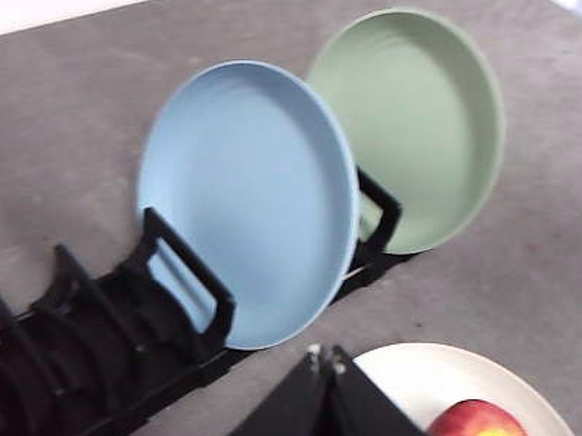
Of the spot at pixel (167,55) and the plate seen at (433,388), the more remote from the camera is the spot at pixel (167,55).
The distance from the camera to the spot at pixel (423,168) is 55.2 cm.
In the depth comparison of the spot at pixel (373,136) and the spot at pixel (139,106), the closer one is the spot at pixel (373,136).
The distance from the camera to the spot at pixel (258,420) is 9.8 cm.
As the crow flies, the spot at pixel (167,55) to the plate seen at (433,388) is 49.1 cm.
